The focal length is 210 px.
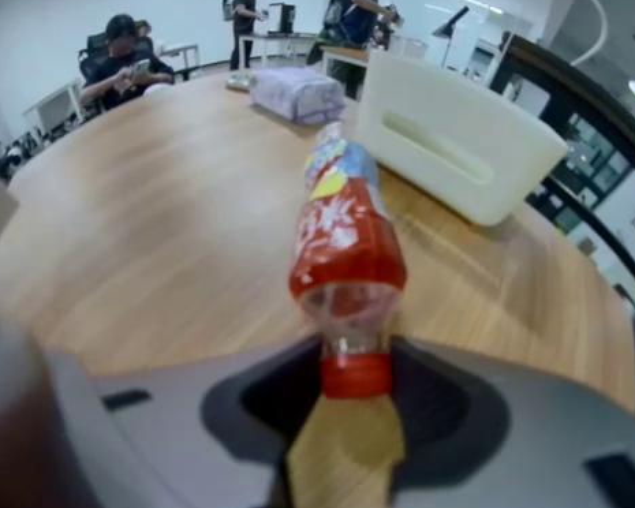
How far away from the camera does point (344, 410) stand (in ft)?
0.329

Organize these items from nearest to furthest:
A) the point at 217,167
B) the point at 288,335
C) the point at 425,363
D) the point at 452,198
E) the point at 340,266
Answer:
the point at 425,363 → the point at 340,266 → the point at 288,335 → the point at 452,198 → the point at 217,167

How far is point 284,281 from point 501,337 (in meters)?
0.173

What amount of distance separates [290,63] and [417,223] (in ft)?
16.031

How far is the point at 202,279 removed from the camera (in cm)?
13.7

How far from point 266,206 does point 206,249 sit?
0.060 metres

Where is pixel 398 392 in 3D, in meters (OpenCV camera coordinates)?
(0.039, 0.072, 0.090)

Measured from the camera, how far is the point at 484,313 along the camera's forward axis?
12.9cm

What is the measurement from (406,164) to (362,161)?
0.076 m

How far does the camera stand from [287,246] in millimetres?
155

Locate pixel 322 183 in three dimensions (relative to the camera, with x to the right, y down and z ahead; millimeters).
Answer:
(3, -43, 121)

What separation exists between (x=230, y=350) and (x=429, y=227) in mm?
186

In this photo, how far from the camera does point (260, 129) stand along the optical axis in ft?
0.823

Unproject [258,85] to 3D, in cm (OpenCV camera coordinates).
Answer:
(-10.4, -26.4, 26.8)

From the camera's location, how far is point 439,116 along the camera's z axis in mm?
125

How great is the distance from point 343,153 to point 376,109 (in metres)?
0.086

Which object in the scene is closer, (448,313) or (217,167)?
(448,313)

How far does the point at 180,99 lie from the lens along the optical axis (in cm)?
32.4

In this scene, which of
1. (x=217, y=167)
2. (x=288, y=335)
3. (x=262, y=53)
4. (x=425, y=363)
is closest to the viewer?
(x=425, y=363)

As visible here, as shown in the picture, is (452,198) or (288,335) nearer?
(288,335)

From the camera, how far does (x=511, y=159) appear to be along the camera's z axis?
101 millimetres

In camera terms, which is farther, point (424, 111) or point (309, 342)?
point (424, 111)

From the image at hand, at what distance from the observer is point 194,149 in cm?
21.9
